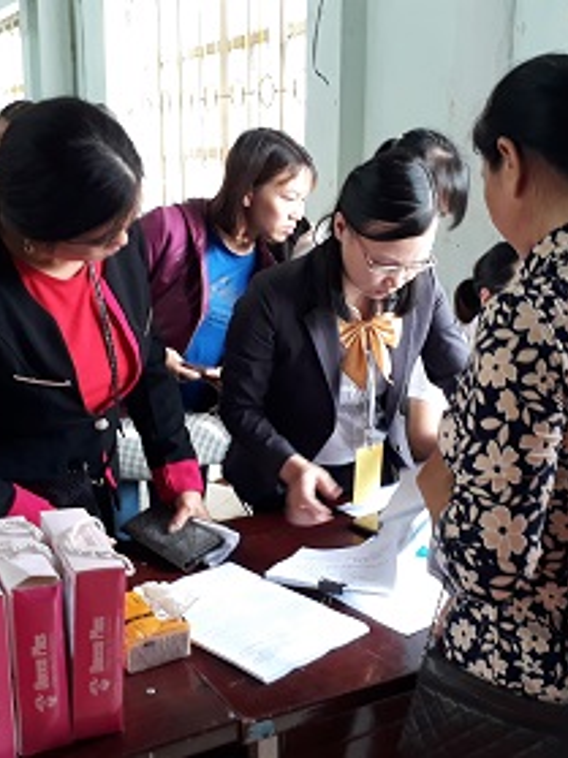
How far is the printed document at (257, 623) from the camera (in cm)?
112.3
